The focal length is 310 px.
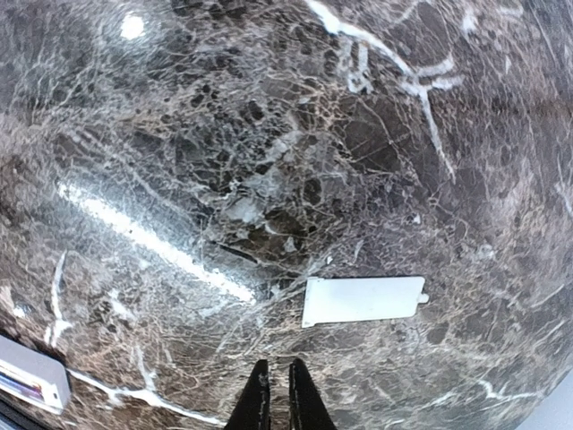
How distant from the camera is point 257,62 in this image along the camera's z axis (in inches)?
4.18

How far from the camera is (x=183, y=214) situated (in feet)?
0.398

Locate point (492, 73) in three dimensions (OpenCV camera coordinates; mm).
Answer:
(105, -70, 113)

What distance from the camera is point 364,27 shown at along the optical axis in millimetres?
105

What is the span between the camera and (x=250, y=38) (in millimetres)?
103

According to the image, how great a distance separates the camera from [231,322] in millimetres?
139

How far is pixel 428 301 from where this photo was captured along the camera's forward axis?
148 mm

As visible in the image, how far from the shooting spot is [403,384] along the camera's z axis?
0.168 meters

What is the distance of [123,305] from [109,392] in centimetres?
7.6

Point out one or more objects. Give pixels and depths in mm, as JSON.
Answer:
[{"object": "flat white cover", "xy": [363, 300], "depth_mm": 142}]

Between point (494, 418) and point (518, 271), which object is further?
point (494, 418)

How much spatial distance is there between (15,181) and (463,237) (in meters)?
0.224

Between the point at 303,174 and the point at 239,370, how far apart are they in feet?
0.353

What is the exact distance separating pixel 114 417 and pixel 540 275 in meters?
0.310

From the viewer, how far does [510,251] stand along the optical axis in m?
0.145

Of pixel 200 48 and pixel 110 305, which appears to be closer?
pixel 200 48

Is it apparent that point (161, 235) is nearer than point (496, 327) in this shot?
Yes

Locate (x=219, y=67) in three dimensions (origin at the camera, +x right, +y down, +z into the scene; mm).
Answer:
(-22, -56, 105)
